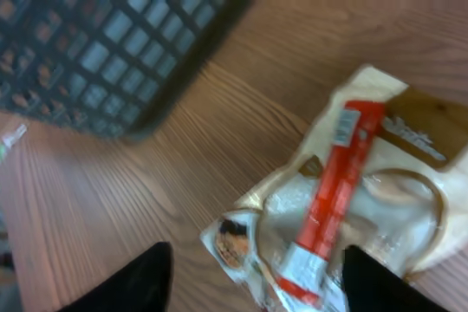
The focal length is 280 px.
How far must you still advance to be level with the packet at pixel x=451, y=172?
9.3 cm
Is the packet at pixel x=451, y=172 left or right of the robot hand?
right
